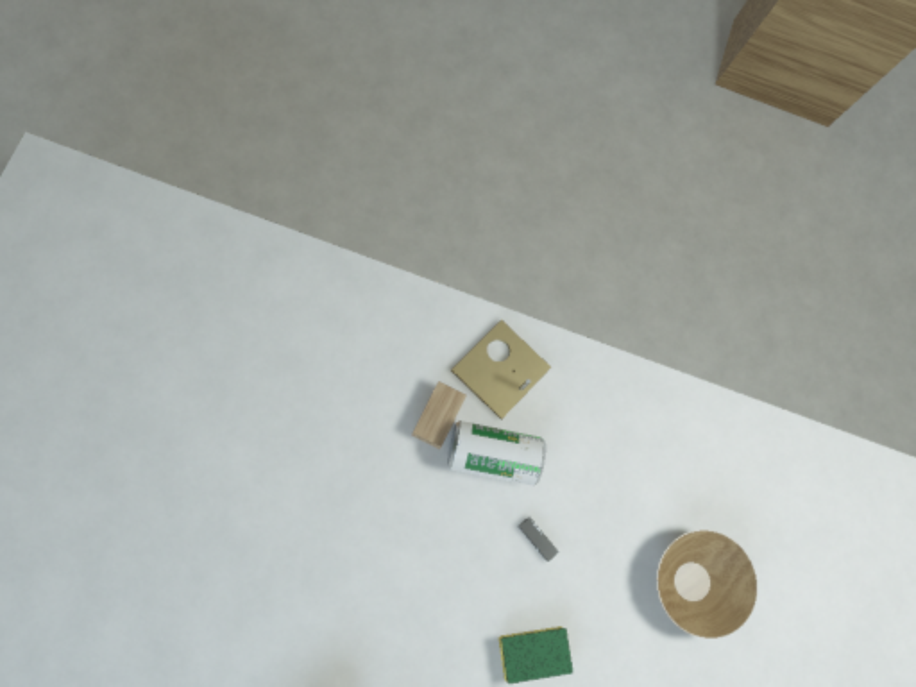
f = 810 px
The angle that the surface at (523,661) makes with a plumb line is 90°.
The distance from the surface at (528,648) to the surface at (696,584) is 0.253 metres.
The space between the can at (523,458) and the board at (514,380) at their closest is 0.023 metres.
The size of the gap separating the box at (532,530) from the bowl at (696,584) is 0.128 metres.
